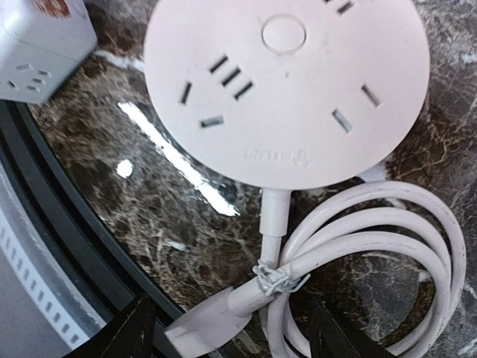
the depth at the round white power strip @ (285, 93) in millimeters? Return JSON.
=> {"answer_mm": 73}
Could you work out how far sideways the hand needs to shift to line up with the round white power strip @ (285, 93) in millimeters? Return JSON. Use signs: + is right.
=> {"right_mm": 16}
For the tool to point directly at the round white power strip @ (285, 93), does it move up or down in the camera picture? Return JSON.
=> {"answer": "up"}
